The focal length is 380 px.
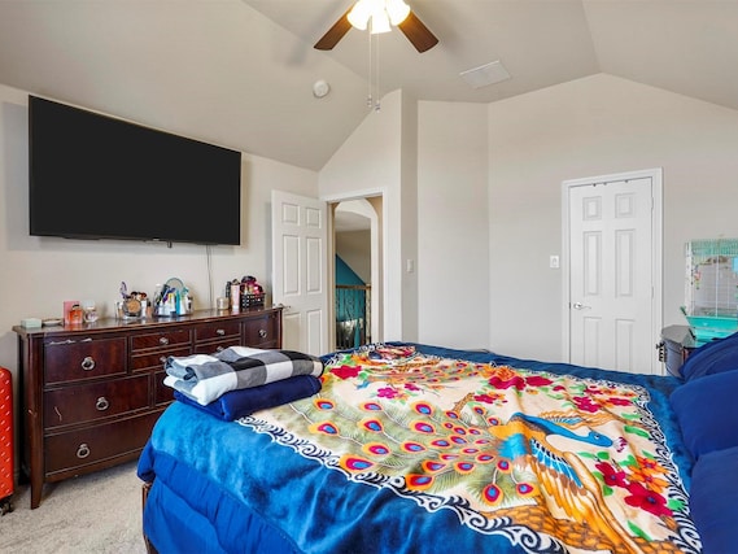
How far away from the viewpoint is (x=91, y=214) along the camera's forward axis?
96.3 inches

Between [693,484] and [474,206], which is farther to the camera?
[474,206]

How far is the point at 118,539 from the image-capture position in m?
1.74

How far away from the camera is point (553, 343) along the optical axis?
3599mm

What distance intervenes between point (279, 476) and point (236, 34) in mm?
2855

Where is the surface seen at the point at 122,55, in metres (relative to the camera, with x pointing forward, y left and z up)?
(2.40, 1.57, 1.41)

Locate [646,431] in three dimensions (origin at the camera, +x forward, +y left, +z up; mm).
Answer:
(1172, -845, -470)

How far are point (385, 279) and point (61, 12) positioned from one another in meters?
2.86

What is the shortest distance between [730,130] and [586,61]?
45.0 inches

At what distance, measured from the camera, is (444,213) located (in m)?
3.84

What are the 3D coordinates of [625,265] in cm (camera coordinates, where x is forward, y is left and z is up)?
(324, -217, 10)

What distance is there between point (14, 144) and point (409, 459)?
113 inches

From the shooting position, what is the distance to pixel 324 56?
3.12 meters

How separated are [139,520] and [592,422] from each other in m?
2.11

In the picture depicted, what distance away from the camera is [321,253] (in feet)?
13.5

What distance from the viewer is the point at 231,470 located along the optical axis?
1.11 meters

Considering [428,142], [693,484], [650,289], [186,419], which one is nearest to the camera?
[693,484]

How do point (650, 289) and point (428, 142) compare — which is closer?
point (650, 289)

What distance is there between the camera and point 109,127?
8.22 ft

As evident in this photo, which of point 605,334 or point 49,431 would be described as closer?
point 49,431

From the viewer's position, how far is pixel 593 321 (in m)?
3.40

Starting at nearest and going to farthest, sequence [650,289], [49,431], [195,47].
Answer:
[49,431], [195,47], [650,289]

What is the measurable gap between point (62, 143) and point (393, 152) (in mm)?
2543
